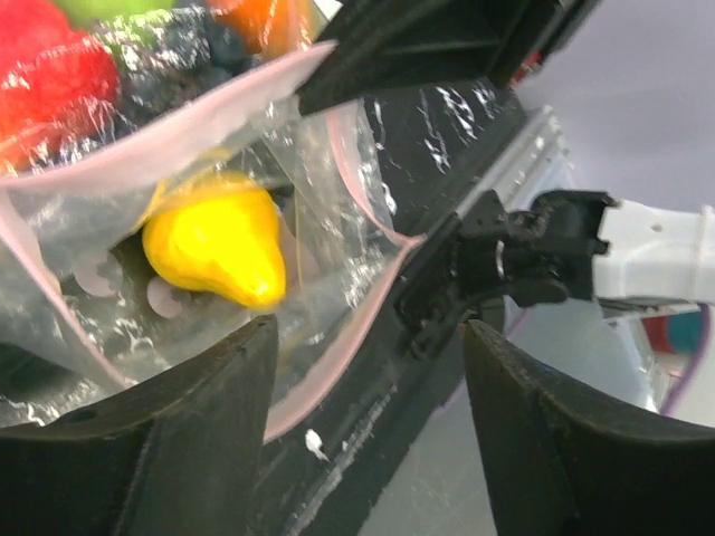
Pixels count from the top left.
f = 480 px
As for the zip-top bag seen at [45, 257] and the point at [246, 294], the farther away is the point at [246, 294].
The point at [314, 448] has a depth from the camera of 36.0 centimetres.
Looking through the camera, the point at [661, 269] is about 33.2 centimetres away.
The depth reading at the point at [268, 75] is 15.9 centimetres.
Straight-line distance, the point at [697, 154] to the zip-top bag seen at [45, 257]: 65.2 centimetres.
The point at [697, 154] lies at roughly 55.1 centimetres from the camera.
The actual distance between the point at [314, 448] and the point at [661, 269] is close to 28.3 centimetres.
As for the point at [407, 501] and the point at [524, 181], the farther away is the point at [524, 181].
